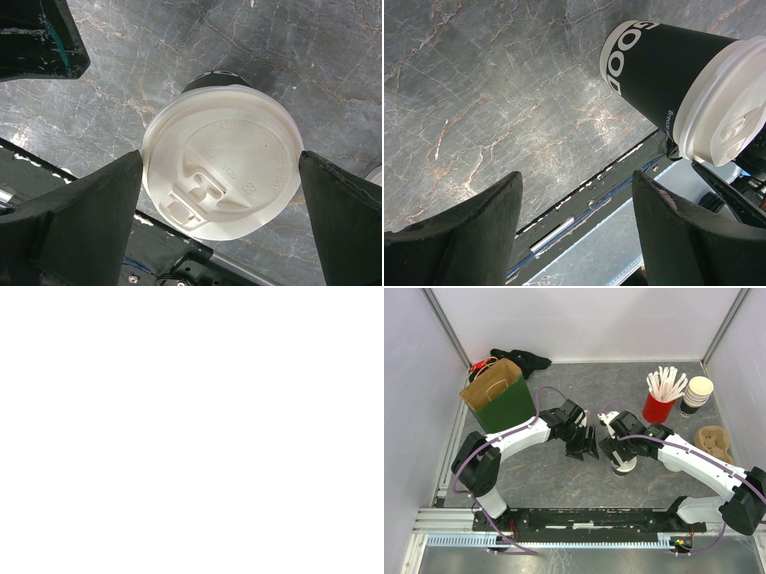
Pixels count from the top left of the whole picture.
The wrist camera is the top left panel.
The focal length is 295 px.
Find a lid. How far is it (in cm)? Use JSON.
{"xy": [221, 164], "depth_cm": 14.9}
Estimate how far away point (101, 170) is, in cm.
11.3
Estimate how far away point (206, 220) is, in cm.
15.8
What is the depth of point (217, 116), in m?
0.141
